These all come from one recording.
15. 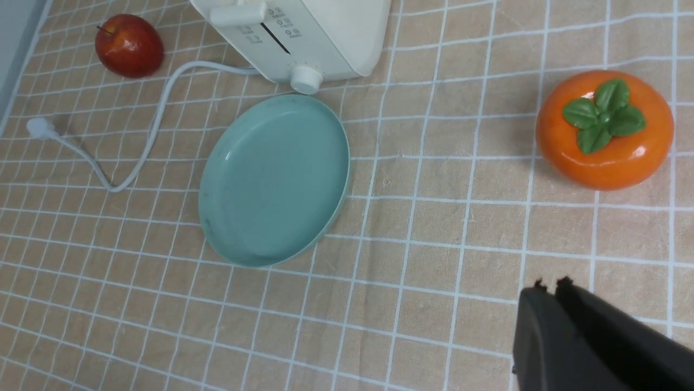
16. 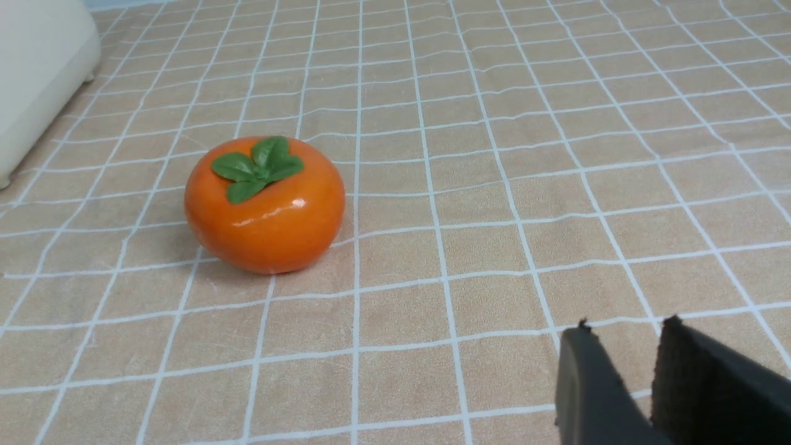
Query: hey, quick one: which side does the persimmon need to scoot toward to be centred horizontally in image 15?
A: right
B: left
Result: B
